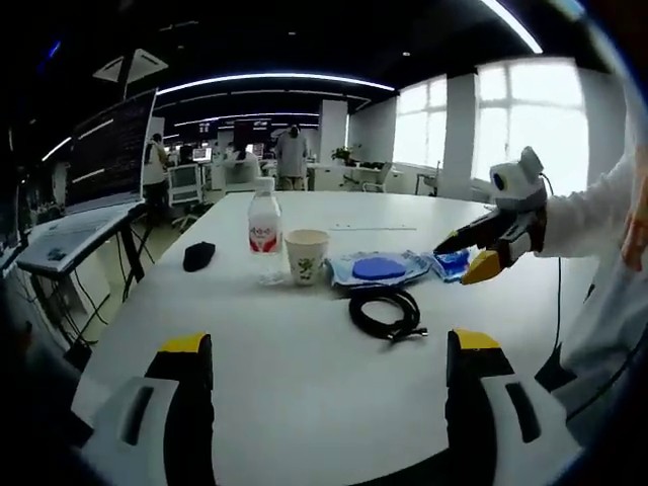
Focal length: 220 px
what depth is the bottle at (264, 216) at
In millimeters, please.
306 mm.
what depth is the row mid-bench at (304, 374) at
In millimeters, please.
202 mm.
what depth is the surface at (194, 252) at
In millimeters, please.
375 mm.
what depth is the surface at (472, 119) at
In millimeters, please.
2163 mm.
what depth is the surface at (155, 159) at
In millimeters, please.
2069 mm.
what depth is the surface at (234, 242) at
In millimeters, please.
501 mm.
